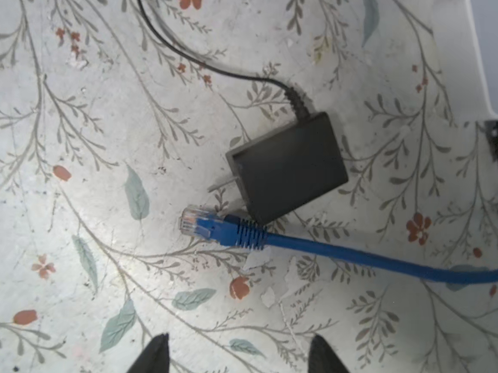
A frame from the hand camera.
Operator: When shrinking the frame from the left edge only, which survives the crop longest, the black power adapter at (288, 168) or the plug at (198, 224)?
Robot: The black power adapter.
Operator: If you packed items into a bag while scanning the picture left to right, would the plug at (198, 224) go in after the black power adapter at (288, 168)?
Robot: No.
